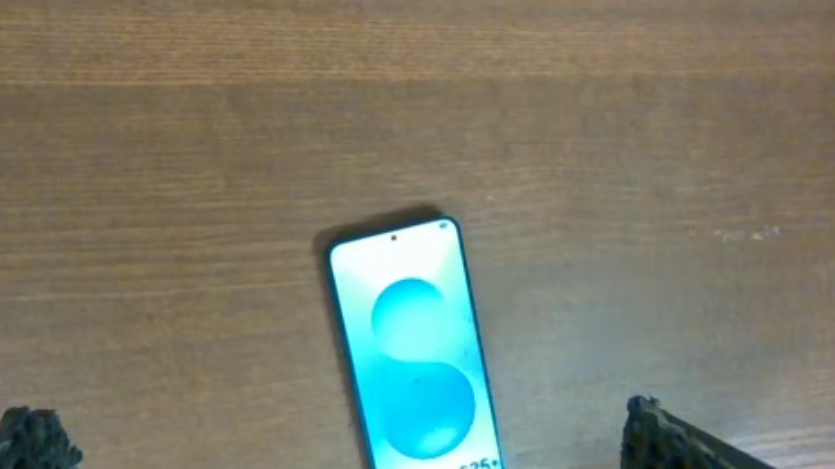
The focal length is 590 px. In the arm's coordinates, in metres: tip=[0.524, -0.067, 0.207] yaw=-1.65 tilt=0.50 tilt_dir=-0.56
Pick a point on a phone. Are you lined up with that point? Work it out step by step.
Phone: at (397, 269)
Spot straight below the gripper: (246, 290)
Gap right in the image ≈ 0.077 m
Gap up in the image ≈ 0.011 m
Image right, in the arm's axes = (cos(yaw), sin(yaw)) = (cos(-1.65), sin(-1.65)) = (-0.079, -0.997)
Image up, in the arm's axes = (-sin(yaw), cos(yaw)) = (0.997, -0.079)
Move = gap right × image right + gap up × image up = 0.077 × (-0.079, -0.997) + 0.011 × (0.997, -0.079) = (0.005, -0.078) m
New position = tip + move = (0.524, -0.067) + (0.005, -0.078) = (0.529, -0.145) m
Length of the move = √(0.005² + (-0.078)²) = 0.078 m
Lined up (within 0.02 m)? 0.078 ≥ 0.02, so no
